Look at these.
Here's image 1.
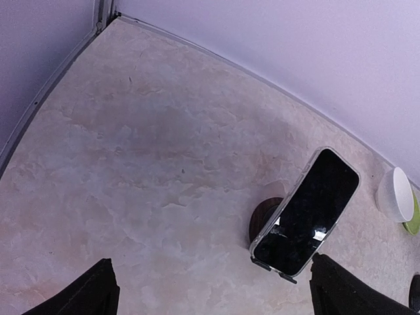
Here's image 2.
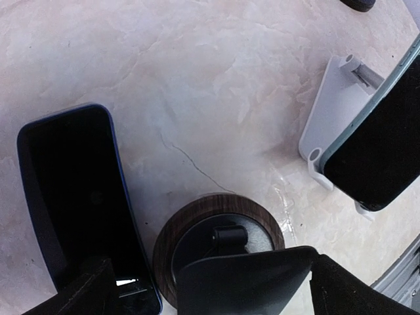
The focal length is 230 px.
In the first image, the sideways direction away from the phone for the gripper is left.
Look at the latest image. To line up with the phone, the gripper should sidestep left.
